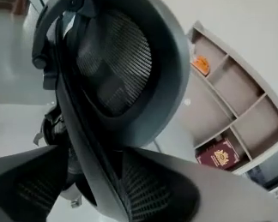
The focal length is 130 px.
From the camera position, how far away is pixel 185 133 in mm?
1003

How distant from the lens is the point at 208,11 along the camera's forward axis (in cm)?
83.3

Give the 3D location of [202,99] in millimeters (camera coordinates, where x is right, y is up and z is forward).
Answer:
(468, 70, 982)

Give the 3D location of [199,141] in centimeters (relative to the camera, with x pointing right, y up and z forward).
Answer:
(44.4, -22.3, 98.5)

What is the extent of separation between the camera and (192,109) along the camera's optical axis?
40.75 inches

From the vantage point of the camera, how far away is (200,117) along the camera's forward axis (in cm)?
100.1

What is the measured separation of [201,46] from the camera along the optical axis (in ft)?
3.008

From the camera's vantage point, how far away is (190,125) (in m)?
1.051

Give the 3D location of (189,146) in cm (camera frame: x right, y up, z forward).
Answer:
(35.6, -24.4, 93.7)

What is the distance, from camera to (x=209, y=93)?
940mm

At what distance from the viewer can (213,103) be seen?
0.929 meters

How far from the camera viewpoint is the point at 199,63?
2.847 ft
